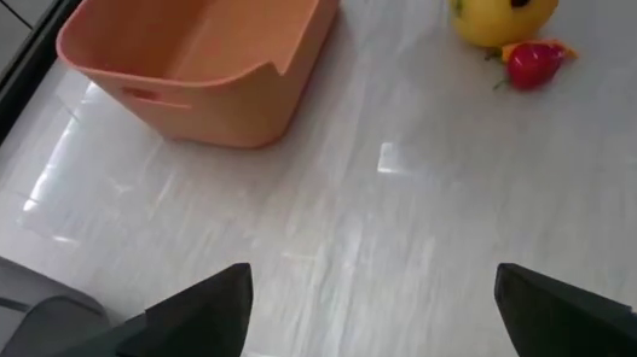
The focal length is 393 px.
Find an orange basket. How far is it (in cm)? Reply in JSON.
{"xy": [192, 59], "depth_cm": 32.8}
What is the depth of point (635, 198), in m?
0.229
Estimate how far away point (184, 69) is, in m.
0.325
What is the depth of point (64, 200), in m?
0.289
